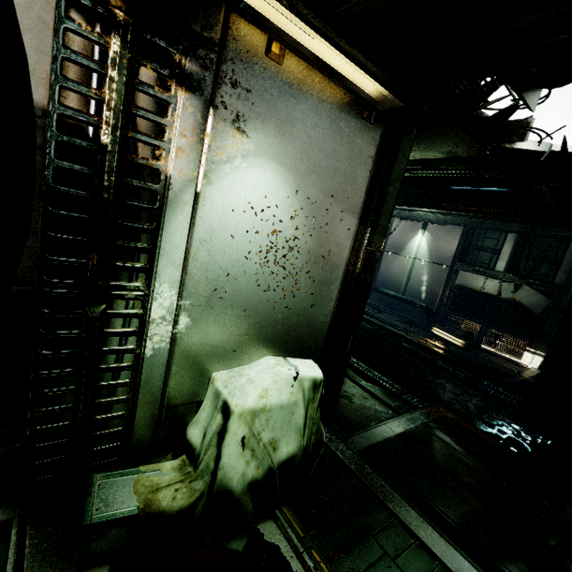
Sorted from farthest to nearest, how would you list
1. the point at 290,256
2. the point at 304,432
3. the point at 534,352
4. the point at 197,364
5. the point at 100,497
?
1. the point at 534,352
2. the point at 290,256
3. the point at 197,364
4. the point at 304,432
5. the point at 100,497

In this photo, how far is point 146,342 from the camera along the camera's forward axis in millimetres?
2018

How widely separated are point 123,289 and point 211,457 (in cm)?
117

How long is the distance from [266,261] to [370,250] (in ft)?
4.39

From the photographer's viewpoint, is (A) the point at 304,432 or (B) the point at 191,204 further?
(A) the point at 304,432

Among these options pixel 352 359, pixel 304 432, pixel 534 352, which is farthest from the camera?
pixel 534 352

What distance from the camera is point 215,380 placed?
208cm

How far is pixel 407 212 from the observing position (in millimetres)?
12051

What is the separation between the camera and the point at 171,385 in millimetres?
2248

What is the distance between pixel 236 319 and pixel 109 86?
64.2 inches

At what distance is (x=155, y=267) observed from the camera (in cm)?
194

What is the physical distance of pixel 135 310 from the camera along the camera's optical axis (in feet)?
6.38

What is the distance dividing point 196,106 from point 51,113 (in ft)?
2.36

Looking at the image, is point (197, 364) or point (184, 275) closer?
point (184, 275)

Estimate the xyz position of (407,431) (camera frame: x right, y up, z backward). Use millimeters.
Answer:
(1894, -2263, -4613)

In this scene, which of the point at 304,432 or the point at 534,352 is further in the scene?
the point at 534,352

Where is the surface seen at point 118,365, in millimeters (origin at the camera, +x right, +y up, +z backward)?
(-1103, -526, -1984)

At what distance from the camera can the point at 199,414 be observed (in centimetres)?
205

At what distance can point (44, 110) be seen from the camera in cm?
143

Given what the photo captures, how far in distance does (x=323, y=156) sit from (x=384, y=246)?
1360 cm

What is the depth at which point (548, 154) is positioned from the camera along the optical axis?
406 cm

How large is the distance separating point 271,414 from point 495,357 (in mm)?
11294

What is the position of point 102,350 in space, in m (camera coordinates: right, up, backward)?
(-1.16, -0.41, -1.90)
